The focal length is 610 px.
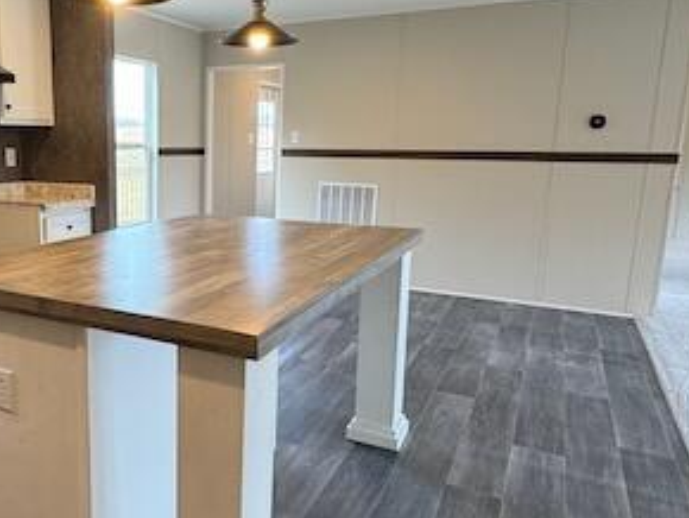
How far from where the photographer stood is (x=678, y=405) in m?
3.56

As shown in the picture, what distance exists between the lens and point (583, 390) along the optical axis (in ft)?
11.9

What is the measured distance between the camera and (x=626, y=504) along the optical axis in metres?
2.54

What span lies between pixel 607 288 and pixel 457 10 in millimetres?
2403

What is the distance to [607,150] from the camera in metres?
5.08

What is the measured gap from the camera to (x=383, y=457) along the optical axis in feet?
8.69

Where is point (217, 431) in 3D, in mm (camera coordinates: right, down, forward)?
(-279, 367, 1280)

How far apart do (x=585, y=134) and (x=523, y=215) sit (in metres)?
0.71

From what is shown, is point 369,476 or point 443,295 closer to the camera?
point 369,476

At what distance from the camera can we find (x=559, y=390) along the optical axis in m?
3.59

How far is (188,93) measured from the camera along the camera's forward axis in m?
5.70

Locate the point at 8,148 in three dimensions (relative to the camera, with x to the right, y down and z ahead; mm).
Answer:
(-2195, -726, 3602)

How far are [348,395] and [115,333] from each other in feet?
6.54

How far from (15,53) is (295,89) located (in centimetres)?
275

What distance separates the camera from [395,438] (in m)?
2.71

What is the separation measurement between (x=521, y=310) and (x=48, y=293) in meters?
4.39

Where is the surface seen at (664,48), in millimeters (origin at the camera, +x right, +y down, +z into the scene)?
(2059, -1440, 4894)

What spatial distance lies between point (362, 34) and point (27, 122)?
302cm

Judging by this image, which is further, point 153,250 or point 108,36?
point 108,36

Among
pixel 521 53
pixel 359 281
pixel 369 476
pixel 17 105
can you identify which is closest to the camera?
pixel 359 281

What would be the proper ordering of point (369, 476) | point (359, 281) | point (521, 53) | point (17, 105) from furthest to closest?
1. point (521, 53)
2. point (17, 105)
3. point (369, 476)
4. point (359, 281)

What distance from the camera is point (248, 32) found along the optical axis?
2.64 m

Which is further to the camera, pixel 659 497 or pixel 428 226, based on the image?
pixel 428 226
